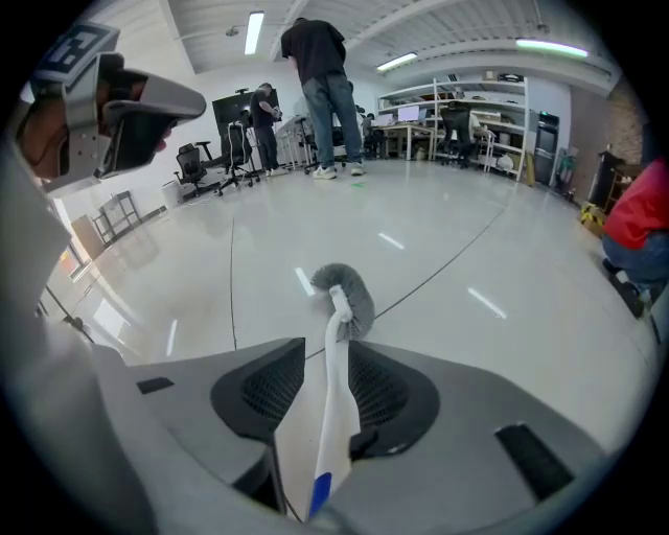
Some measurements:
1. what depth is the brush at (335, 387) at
Roughly 149 millimetres from the viewpoint.
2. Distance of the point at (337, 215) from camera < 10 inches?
no
